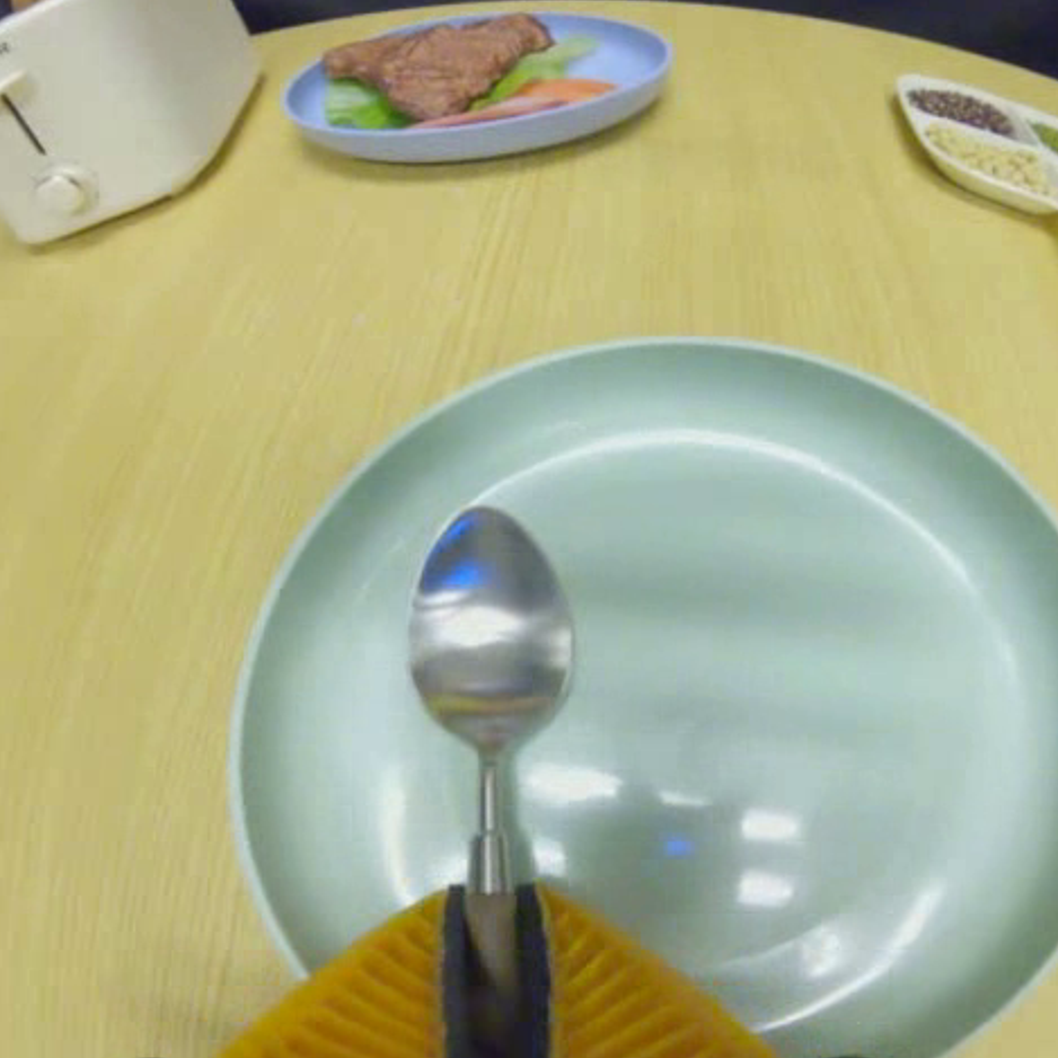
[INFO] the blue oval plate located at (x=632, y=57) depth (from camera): 28.9cm
